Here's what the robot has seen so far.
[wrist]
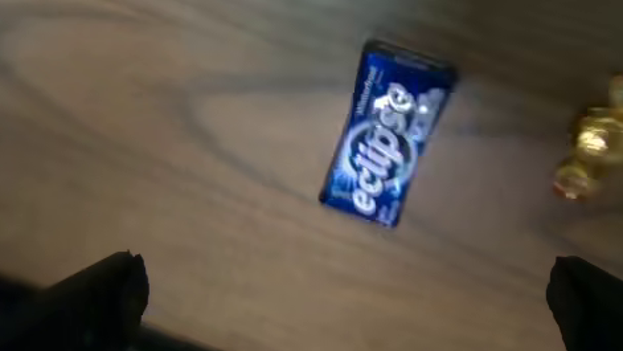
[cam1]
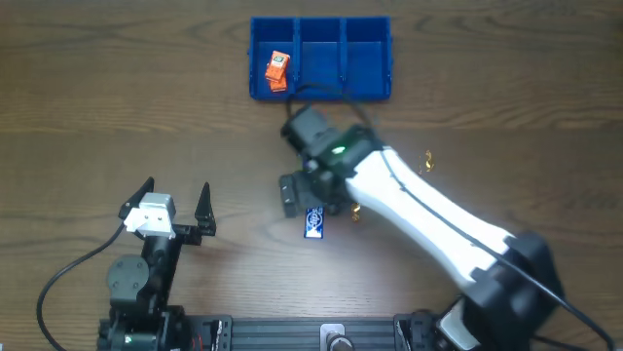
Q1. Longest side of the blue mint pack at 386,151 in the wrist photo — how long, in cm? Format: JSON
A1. {"result_cm": 8.2}

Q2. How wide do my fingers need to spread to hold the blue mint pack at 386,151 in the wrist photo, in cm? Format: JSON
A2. {"result_cm": 3.7}

